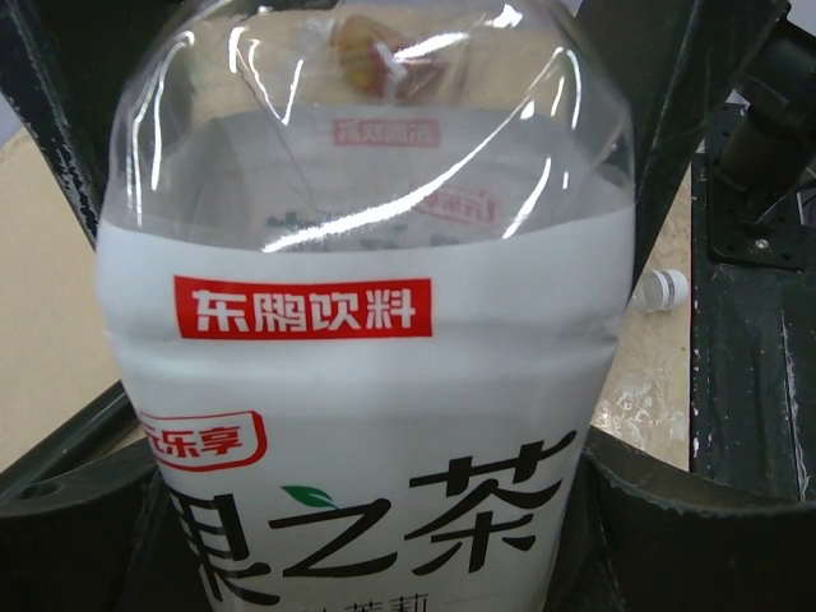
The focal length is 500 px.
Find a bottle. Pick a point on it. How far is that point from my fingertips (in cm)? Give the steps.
Where the fingertips would meet: at (388, 392), depth ≈ 14.8 cm
Bottle: at (366, 232), depth ≈ 5.2 cm
Ahead = object depth - fingertip depth = 5.2 - 14.8 = -9.6 cm
Right of the fingertips ≈ 0.3 cm
Down from the fingertips ≈ -3.2 cm
Straight-line distance = √(ahead² + right² + down²) = √((-9.6)² + 0.3² + (-3.2)²) = 10.1 cm
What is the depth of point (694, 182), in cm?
45.1
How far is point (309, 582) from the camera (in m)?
0.07
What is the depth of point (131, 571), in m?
0.08
